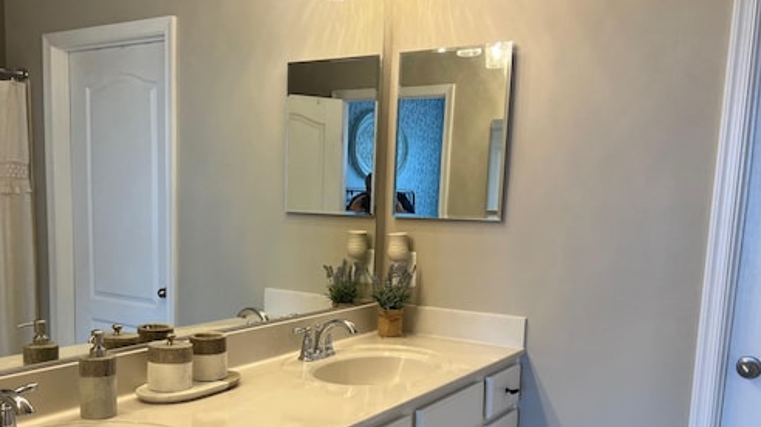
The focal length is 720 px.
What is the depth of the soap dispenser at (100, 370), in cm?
150.0
